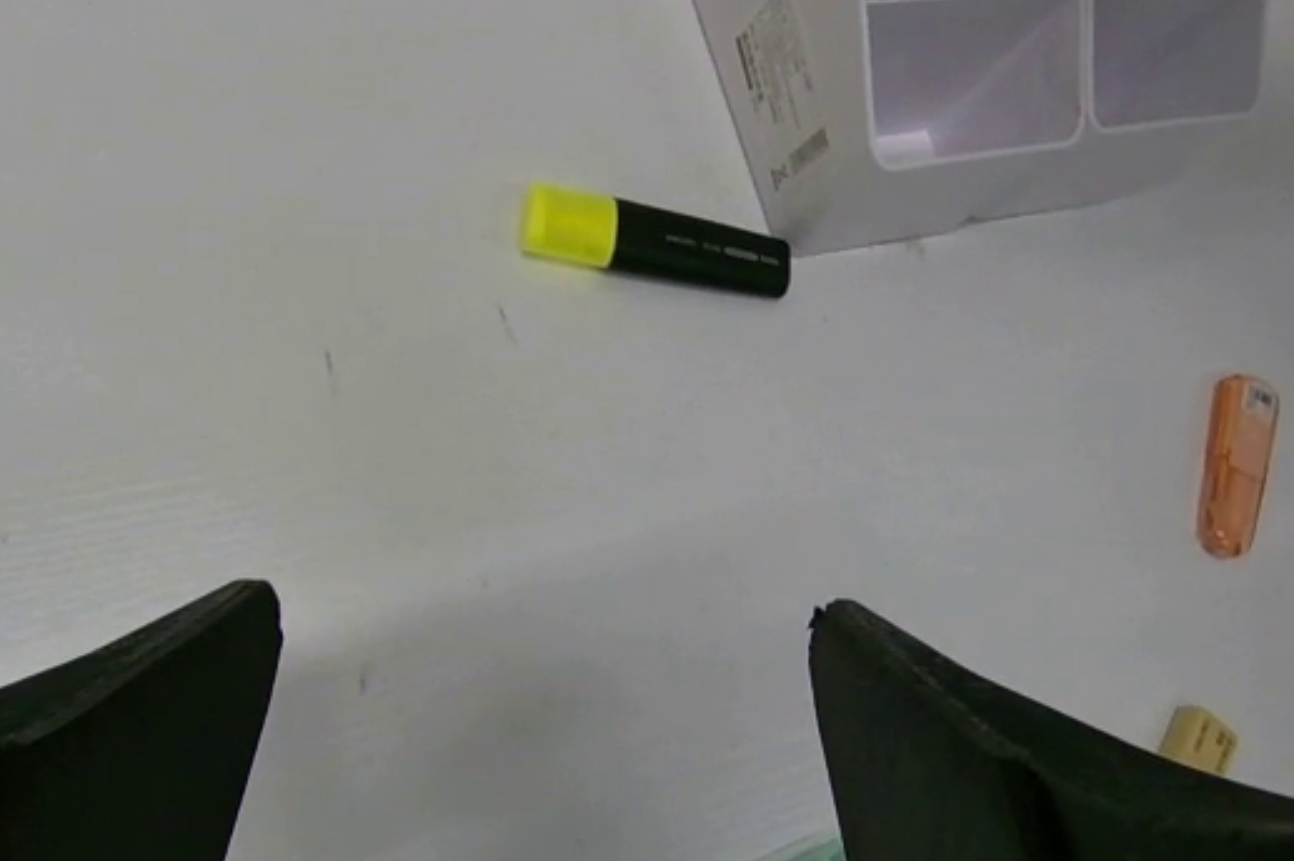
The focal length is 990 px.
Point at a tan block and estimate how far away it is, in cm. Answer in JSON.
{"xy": [1197, 739], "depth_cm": 38.6}
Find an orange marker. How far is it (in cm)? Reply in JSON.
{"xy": [1235, 461], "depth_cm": 42.1}
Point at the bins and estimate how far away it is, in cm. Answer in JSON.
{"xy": [779, 98], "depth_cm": 36.4}
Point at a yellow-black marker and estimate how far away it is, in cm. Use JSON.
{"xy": [654, 246], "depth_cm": 35.9}
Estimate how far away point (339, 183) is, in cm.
34.5
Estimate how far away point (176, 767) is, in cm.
11.5
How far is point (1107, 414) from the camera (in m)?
0.42
